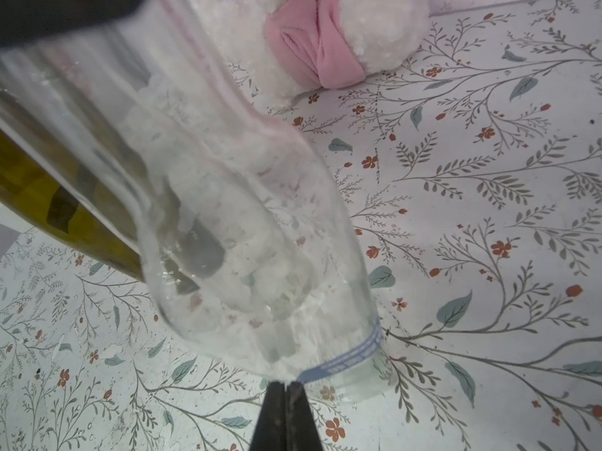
Prompt: Which way should you move, and how far in each direction, so you point directly at the white plush rabbit at x=307, y=42?
Response: Right 0.8 inches / up 5.1 inches

Prompt: Give me the range from the camera to the white plush rabbit at x=307, y=42.
Response: 12.0 inches

